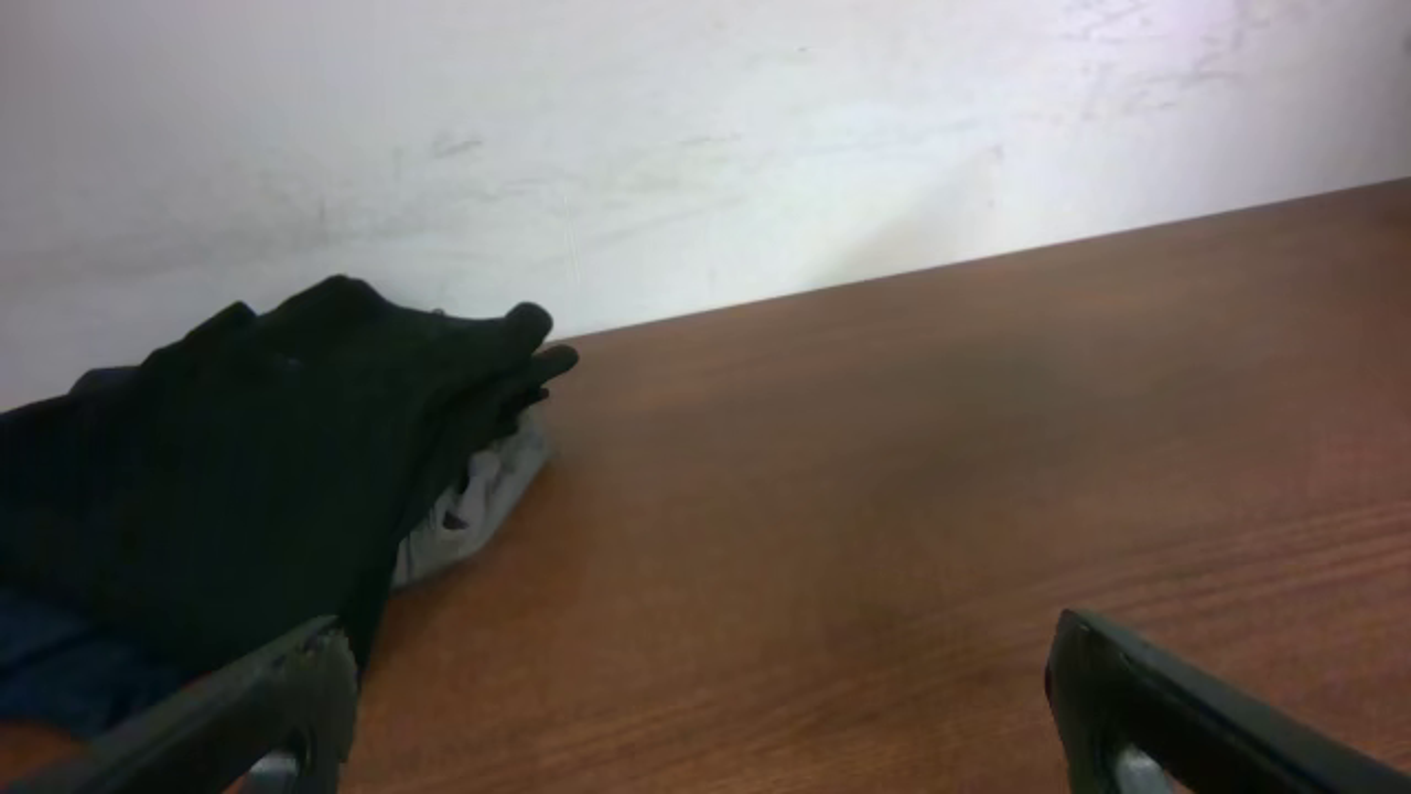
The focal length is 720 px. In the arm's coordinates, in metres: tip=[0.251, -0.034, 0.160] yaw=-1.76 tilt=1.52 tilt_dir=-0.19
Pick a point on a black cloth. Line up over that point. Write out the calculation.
Black cloth: pixel (223, 481)
Going straight down, the gripper lands: below the image
Gap right in the image ≈ -0.239 m
Gap up in the image ≈ 0.206 m
Image right, in the arm's axes = (cos(yaw), sin(yaw)) = (cos(-1.76), sin(-1.76)) = (-0.188, -0.982)
Image up, in the arm's axes = (-sin(yaw), cos(yaw)) = (0.982, -0.188)
Move = gap right × image right + gap up × image up = -0.239 × (-0.188, -0.982) + 0.206 × (0.982, -0.188) = (0.247, 0.196) m
Goal = tip + move = (0.251, -0.034) + (0.247, 0.196) = (0.498, 0.162) m
Distance to move = √(0.247² + 0.196²) = 0.315 m
Already lined up (within 0.02 m)? 0.315 ≥ 0.02, so no
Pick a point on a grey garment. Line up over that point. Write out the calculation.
Grey garment: pixel (472, 508)
Going straight down, the gripper lands: below the image
Gap right in the image ≈ -0.138 m
Gap up in the image ≈ 0.233 m
Image right, in the arm's axes = (cos(yaw), sin(yaw)) = (cos(-1.76), sin(-1.76)) = (-0.188, -0.982)
Image up, in the arm's axes = (-sin(yaw), cos(yaw)) = (0.982, -0.188)
Move = gap right × image right + gap up × image up = -0.138 × (-0.188, -0.982) + 0.233 × (0.982, -0.188) = (0.255, 0.092) m
Goal = tip + move = (0.251, -0.034) + (0.255, 0.092) = (0.506, 0.058) m
Distance to move = √(0.255² + 0.092²) = 0.271 m
Already lined up (within 0.02 m)? 0.271 ≥ 0.02, so no
